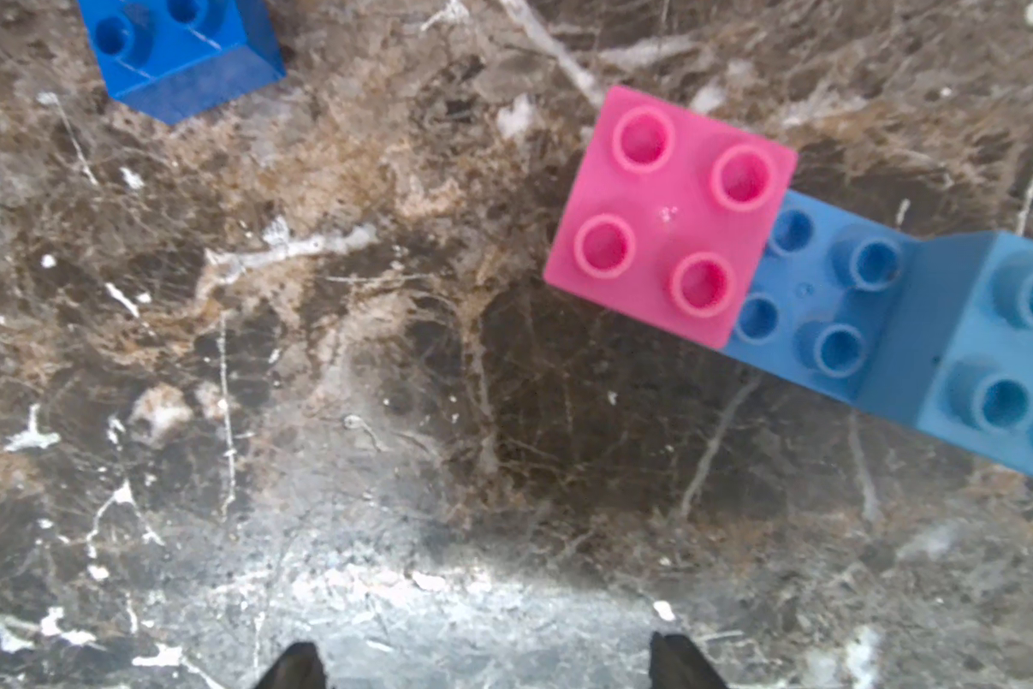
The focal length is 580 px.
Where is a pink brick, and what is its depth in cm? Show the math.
Position in the image: (676, 193)
Edges: (575, 181), (762, 252)
Size in the image = √((762 - 575)² + (252 - 181)²) = 200 px
Physical size ≈ 3.2 cm
Depth = focal length × physical size / size in the image = 580 × 3.2 / 200 = 9.3 cm
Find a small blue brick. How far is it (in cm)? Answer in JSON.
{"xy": [825, 289], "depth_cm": 11.1}
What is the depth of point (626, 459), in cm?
13.6
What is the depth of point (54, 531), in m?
0.149
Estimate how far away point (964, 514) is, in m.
0.131
